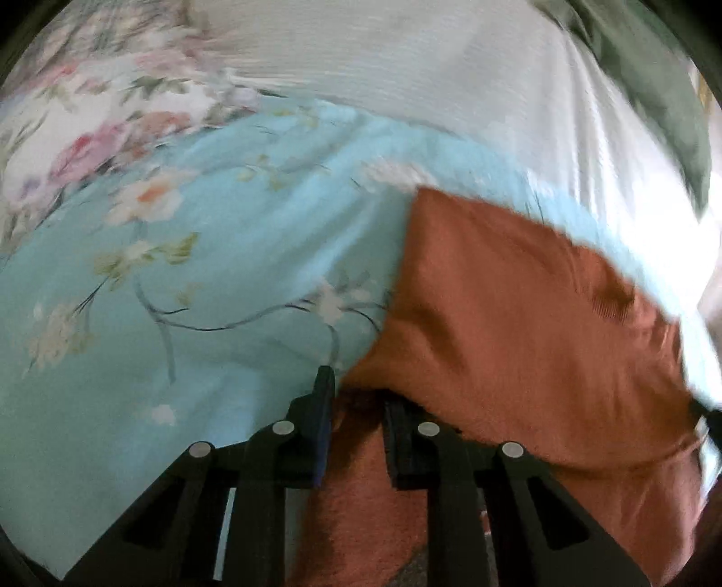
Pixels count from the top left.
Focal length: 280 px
Guess how far the spot at <261, 137> is from the lens. Measure in inches. Answer: 10.4 inches
What is the distance between the camera and the spot at <582, 306> in inches? Answer: 7.3 inches
How much distance separates the camera from the spot at <291, 286> in inches? Answer: 6.5 inches
